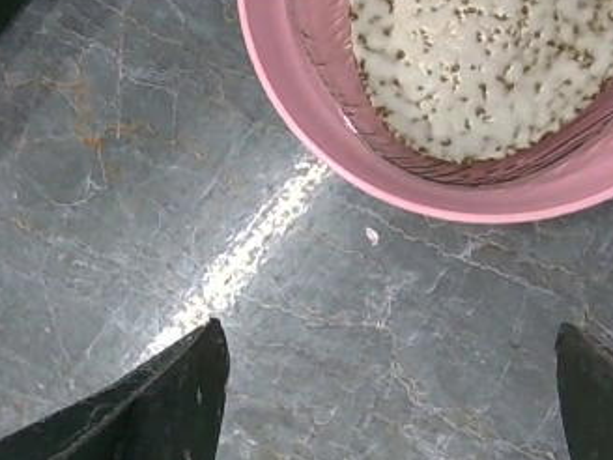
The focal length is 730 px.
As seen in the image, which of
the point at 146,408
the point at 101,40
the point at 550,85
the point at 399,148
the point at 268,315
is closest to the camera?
the point at 146,408

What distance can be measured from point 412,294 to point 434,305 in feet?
0.033

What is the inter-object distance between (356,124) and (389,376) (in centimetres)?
10.3

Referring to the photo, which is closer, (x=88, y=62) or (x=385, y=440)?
(x=385, y=440)

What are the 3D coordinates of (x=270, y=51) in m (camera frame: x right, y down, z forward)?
(-0.013, -0.069, 0.288)

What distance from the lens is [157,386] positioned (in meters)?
0.112

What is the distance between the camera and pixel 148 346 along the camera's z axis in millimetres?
330

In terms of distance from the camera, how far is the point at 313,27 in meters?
0.289

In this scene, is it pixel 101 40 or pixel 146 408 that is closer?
pixel 146 408

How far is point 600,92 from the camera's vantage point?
24.9 cm

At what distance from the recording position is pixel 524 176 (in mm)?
262

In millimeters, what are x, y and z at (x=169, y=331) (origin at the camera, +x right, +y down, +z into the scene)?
(-59, 44, 327)

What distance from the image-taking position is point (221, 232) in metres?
0.321

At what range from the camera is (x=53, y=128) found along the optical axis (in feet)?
1.139

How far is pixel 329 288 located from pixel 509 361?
0.259 feet

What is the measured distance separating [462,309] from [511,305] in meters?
0.019

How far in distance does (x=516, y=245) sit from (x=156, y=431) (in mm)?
204

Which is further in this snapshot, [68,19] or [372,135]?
[68,19]

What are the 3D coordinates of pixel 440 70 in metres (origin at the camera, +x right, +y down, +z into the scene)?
(0.051, -0.061, 0.276)

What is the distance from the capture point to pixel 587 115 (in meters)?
0.258

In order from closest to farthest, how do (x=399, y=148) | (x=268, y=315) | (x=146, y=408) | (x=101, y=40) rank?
1. (x=146, y=408)
2. (x=399, y=148)
3. (x=268, y=315)
4. (x=101, y=40)

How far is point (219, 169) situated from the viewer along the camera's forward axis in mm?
322

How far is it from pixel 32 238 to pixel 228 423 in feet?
0.407
